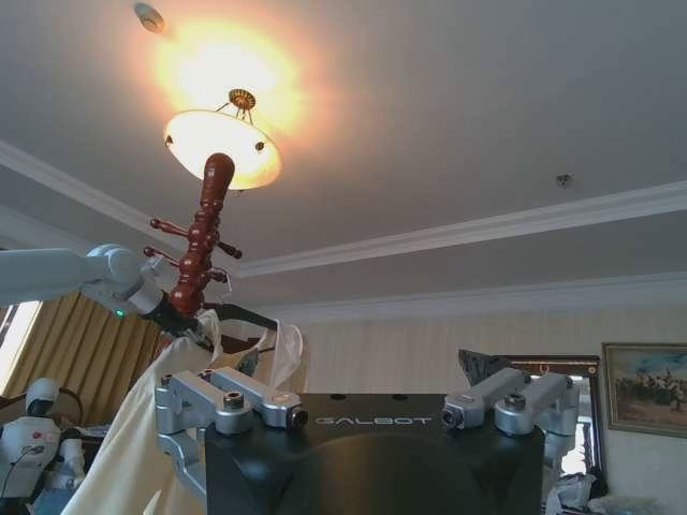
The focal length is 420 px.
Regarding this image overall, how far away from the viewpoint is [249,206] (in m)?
3.322

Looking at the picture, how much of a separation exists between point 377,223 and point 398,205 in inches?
13.48

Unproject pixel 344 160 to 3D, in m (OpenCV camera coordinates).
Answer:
(0.034, -0.621, 2.599)

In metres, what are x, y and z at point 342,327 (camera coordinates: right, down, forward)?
(0.050, 0.754, 4.740)

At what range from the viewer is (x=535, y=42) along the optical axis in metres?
1.677

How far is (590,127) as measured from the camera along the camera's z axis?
6.694 feet

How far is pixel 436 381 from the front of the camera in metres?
3.831

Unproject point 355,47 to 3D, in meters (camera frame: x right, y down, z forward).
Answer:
(0.076, -0.935, 1.832)

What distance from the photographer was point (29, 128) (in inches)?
109.02

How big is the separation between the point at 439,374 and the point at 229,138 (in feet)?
9.447

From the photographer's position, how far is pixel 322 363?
15.481ft

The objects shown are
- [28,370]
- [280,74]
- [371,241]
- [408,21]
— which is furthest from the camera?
[28,370]

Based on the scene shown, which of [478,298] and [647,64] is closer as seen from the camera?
[647,64]

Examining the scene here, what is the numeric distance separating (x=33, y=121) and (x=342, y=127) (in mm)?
2029

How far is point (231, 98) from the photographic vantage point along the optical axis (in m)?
2.197

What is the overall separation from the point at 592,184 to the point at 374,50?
5.033 ft

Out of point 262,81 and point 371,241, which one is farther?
point 371,241

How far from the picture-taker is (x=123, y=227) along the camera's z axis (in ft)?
12.294

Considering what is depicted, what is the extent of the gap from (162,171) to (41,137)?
2.636 ft

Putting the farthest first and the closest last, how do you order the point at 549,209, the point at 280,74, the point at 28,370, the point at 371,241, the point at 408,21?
the point at 28,370 → the point at 371,241 → the point at 549,209 → the point at 280,74 → the point at 408,21

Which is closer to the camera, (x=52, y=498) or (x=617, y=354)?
(x=52, y=498)

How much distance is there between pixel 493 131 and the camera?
2.170m

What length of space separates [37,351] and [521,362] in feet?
15.773
